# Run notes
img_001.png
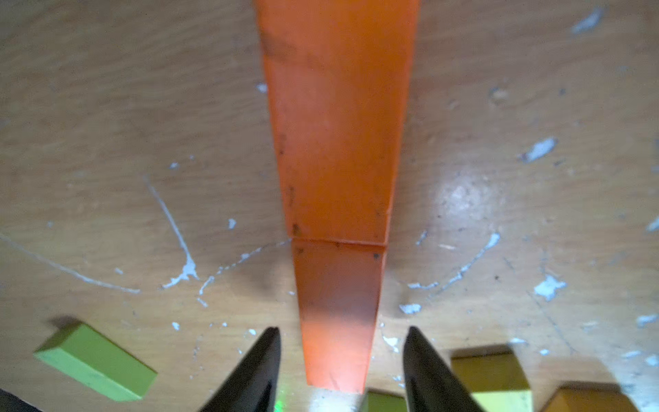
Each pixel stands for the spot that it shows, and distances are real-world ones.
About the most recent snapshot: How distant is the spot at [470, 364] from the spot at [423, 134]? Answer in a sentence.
The 3D distance between the spot at [423, 134] and the spot at [470, 364] comes to 110 mm.
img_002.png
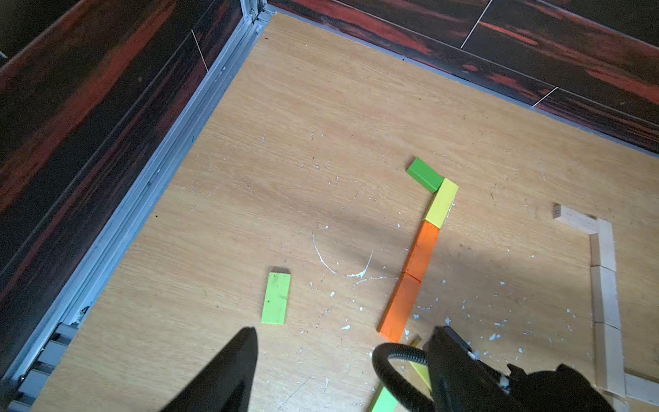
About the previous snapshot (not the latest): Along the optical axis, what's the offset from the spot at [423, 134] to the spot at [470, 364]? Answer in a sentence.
Relative to the spot at [423, 134], the spot at [470, 364] is further back by 50 mm.
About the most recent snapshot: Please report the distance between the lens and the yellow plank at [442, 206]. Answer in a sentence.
Judging by eye, the yellow plank at [442, 206] is 394 mm from the camera.
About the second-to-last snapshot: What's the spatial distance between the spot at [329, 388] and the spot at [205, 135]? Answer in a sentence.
The Euclidean distance from the spot at [329, 388] to the spot at [205, 135] measures 129 mm.
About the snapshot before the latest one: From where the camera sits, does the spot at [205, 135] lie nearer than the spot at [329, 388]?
yes
